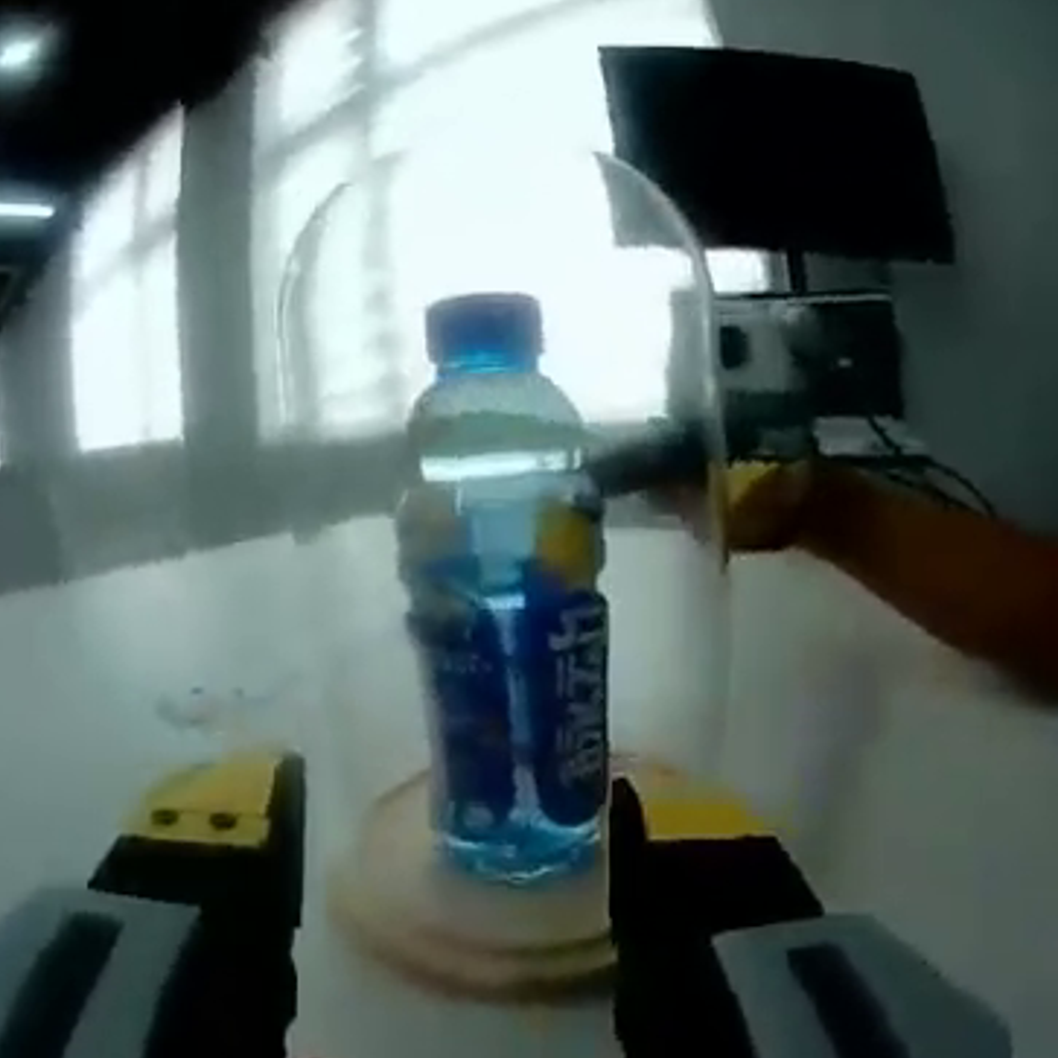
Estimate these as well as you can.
<question>width of the bottle? I need it in metres. Return JSON.</question>
<answer>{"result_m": 0.060}</answer>
<question>Give me the range from the camera to the bottle. I need it in metres. Return JSON.</question>
<answer>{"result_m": 0.185}</answer>
